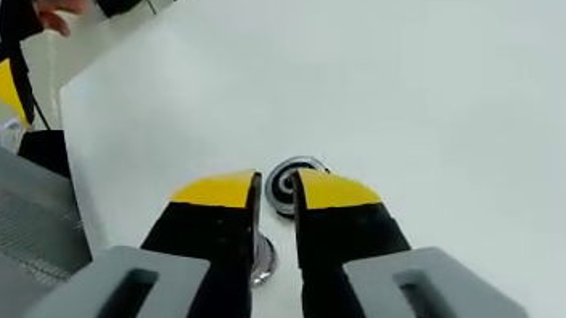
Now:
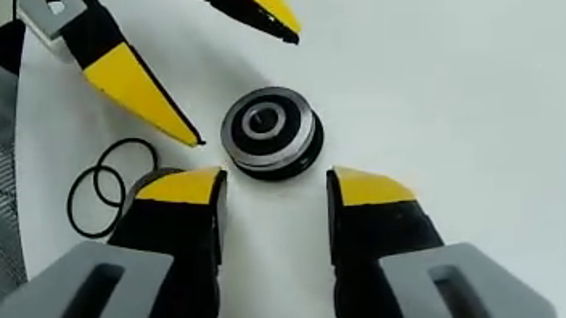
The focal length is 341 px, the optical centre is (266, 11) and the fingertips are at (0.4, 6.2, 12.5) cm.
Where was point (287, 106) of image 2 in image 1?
[306, 167]
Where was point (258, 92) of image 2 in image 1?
[287, 162]
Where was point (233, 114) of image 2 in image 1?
[272, 178]
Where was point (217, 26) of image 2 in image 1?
[231, 110]
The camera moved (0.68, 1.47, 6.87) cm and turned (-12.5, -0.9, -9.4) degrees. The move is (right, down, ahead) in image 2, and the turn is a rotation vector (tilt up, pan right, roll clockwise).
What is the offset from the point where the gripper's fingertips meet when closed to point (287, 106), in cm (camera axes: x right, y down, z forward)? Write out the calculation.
Match in image 1: (306, 167)
Lens distortion: too large to triangulate
Depth by eye ≈ 14.2 cm
Right of the camera = (x - centre x) · depth / focal length = (287 - 266) · 14.2 / 341 = 0.9 cm
Down from the camera = (y - centre y) · depth / focal length = (106 - 11) · 14.2 / 341 = 4.0 cm
From the fingertips = (right, down, depth) - fingertips = (0.9, 4.0, 14.2) - (0.4, 6.2, 12.5) = (0.5, -2.2, 1.7) cm
Between the fingers? no
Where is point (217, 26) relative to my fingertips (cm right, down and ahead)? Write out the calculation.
Match in image 1: (231, 110)
Lens distortion: too large to triangulate
Depth by eye ≈ 23.6 cm
Right of the camera = (x - centre x) · depth / focal length = (217 - 266) · 23.6 / 341 = -3.4 cm
Down from the camera = (y - centre y) · depth / focal length = (26 - 11) · 23.6 / 341 = 1.0 cm
From the fingertips = (right, down, depth) - fingertips = (-3.4, 1.0, 23.6) - (0.4, 6.2, 12.5) = (-3.8, -5.2, 11.1) cm
Between the fingers? no
